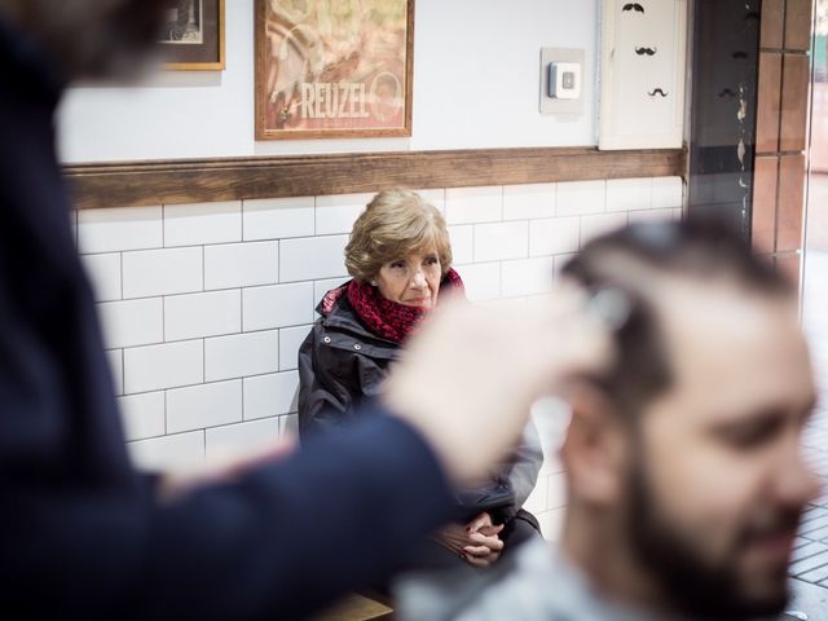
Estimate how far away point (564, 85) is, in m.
4.54
